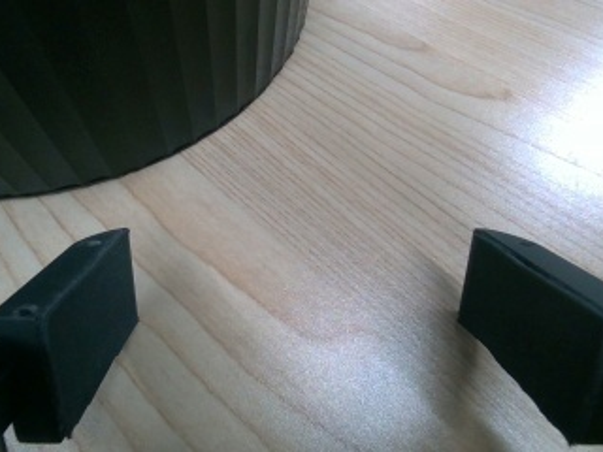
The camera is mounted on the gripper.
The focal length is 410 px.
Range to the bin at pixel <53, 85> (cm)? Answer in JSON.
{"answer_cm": 8.3}
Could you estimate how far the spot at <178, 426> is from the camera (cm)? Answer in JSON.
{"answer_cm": 8.6}
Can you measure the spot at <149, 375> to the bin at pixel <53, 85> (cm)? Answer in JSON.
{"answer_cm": 6.8}
